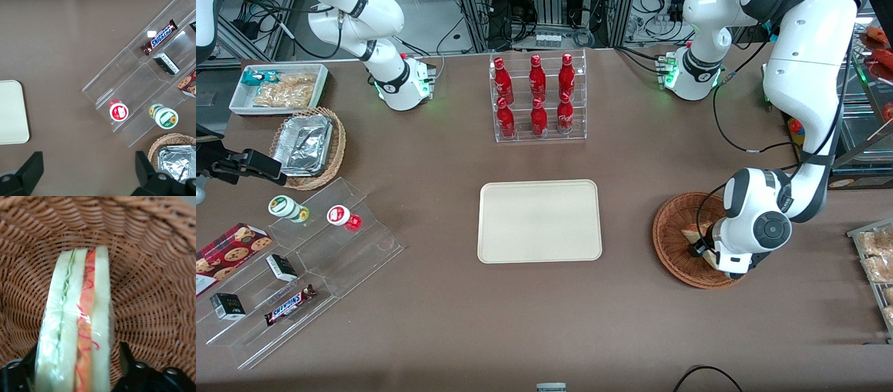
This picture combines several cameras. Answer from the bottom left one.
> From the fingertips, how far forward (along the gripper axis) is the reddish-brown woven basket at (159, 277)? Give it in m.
0.015 meters
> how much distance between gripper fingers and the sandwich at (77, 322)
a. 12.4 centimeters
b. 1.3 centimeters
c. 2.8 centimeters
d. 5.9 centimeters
d
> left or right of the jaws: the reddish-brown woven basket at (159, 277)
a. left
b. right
b
